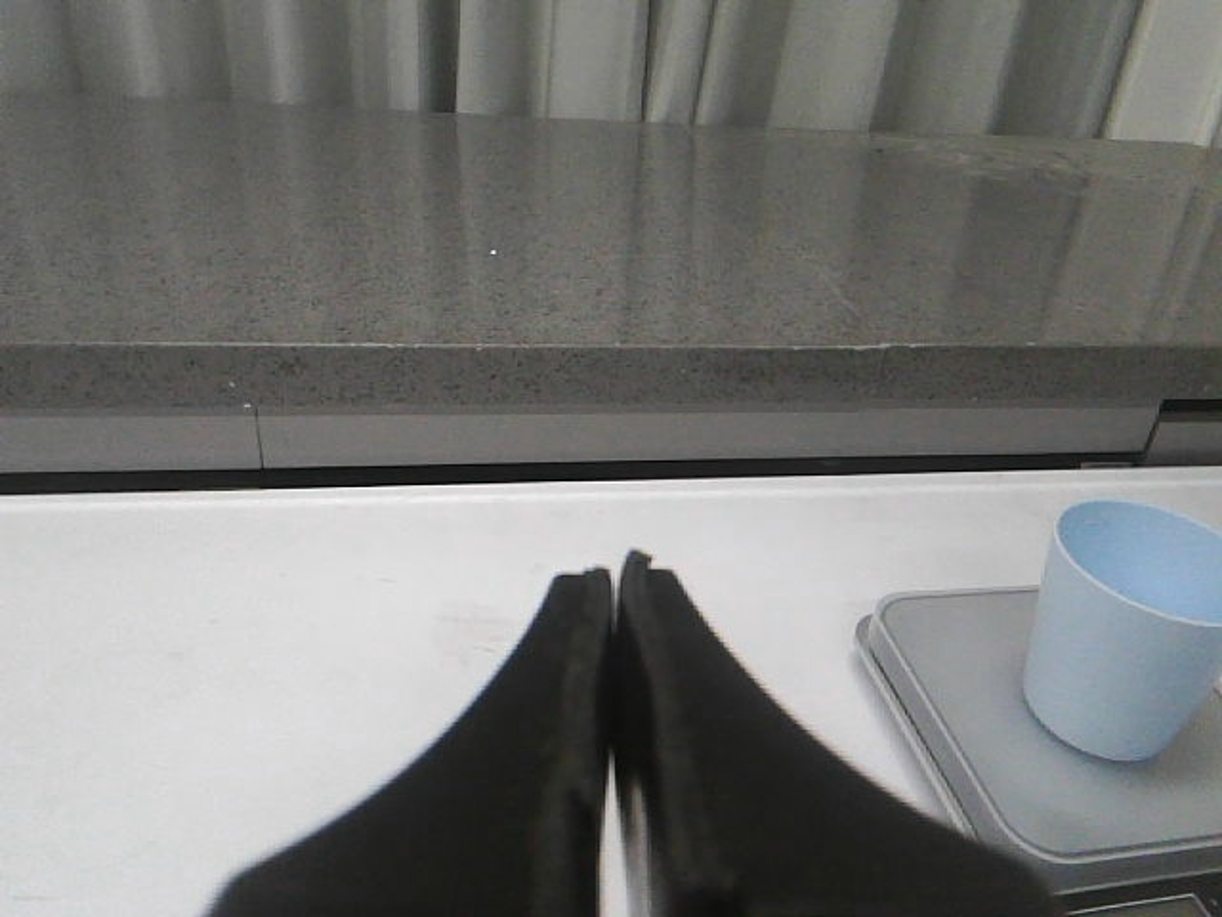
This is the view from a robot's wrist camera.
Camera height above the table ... 32.8 cm
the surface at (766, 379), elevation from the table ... 7.4 cm
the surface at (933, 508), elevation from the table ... 0.0 cm
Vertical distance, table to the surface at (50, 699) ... 0.0 cm
